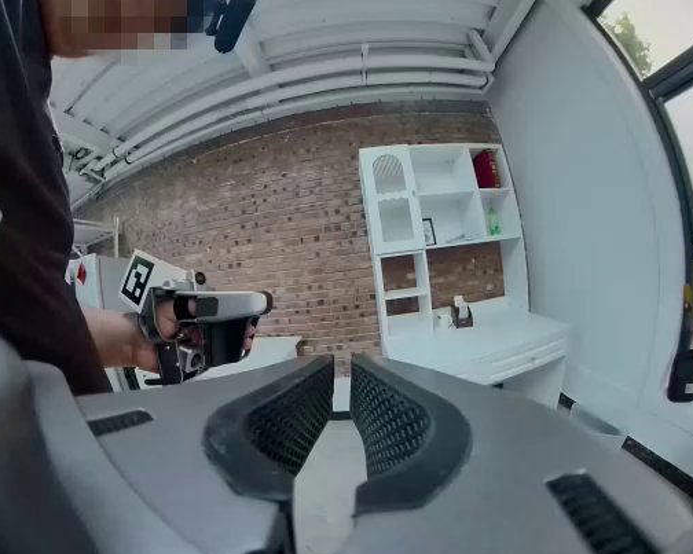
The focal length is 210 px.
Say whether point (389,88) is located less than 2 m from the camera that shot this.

Yes.

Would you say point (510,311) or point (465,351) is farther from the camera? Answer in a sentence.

Point (510,311) is further away.

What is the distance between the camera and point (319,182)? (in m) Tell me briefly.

About 1.47 m.

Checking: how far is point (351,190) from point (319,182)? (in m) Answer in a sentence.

The distance is about 0.25 m.

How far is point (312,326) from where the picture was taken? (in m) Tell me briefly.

Estimated at 1.55 m.

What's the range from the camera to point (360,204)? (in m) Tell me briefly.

Estimated at 1.47 m.

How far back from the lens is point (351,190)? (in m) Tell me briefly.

Close to 1.46 m.

